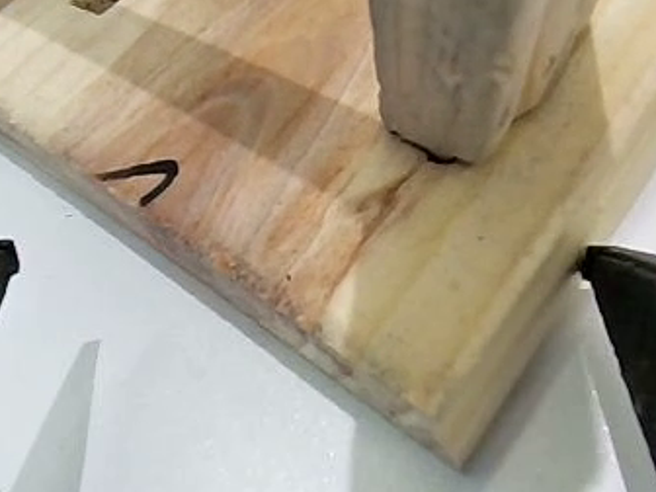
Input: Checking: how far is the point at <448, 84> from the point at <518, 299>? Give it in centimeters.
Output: 3.0 cm
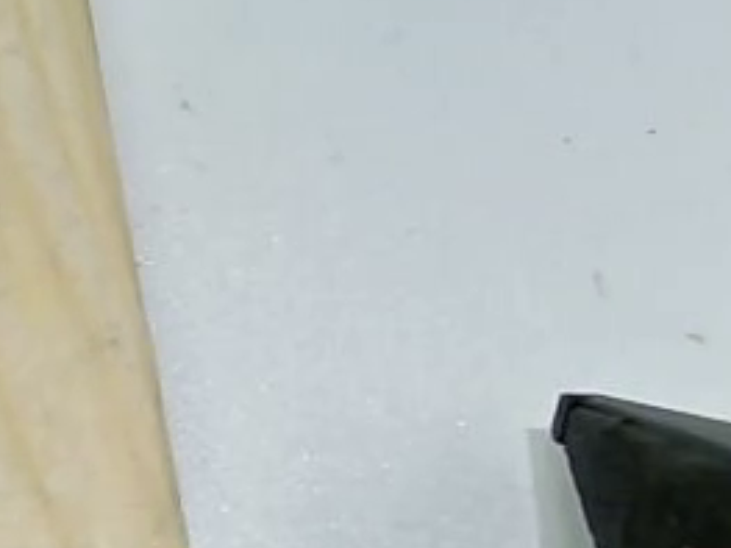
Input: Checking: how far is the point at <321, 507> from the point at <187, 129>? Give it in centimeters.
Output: 5.3 cm
